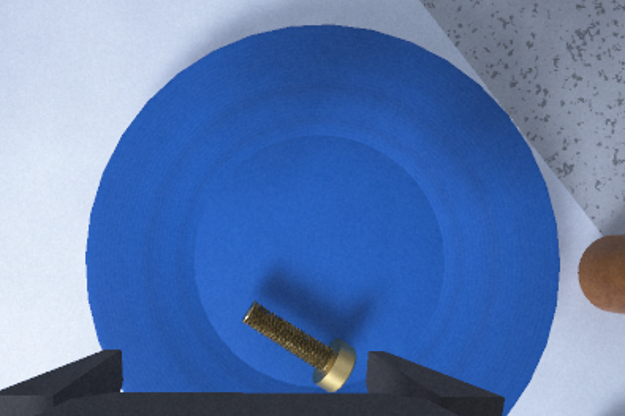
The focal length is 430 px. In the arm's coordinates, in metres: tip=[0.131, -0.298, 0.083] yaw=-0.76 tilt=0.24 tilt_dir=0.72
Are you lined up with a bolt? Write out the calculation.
Bolt: pixel (306, 347)
Spot straight below the gripper: (240, 331)
Gap right in the picture ≈ 0.028 m
Gap up in the picture ≈ -0.004 m
Picture right, in the arm's axes = (cos(yaw), sin(yaw)) = (cos(-0.76), sin(-0.76)) = (0.725, -0.689)
Picture up, in the arm's axes = (-sin(yaw), cos(yaw)) = (0.689, 0.725)
Move = gap right × picture right + gap up × picture up = 0.028 × (0.725, -0.689) + (-0.004) × (0.689, 0.725) = (0.018, -0.022) m
Target = tip + move = (0.131, -0.298) + (0.018, -0.022) = (0.149, -0.320) m
Length of the move = √(0.018² + (-0.022)²) = 0.028 m
Lined up (within 0.02 m)? 0.028 ≥ 0.02, so no
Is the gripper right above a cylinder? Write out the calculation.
Cylinder: pixel (621, 274)
Spot straight below the gripper: (240, 331)
Gap right in the picture ≈ 0.169 m
Gap up in the picture ≈ 0.030 m
Picture right, in the arm's axes = (cos(yaw), sin(yaw)) = (cos(-0.76), sin(-0.76)) = (0.725, -0.689)
Picture up, in the arm's axes = (-sin(yaw), cos(yaw)) = (0.689, 0.725)
Move = gap right × picture right + gap up × picture up = 0.169 × (0.725, -0.689) + 0.030 × (0.689, 0.725) = (0.143, -0.095) m
Target = tip + move = (0.131, -0.298) + (0.143, -0.095) = (0.274, -0.393) m
Length of the move = √(0.143² + (-0.095)²) = 0.172 m
Lined up (within 0.02 m)? 0.172 ≥ 0.02, so no
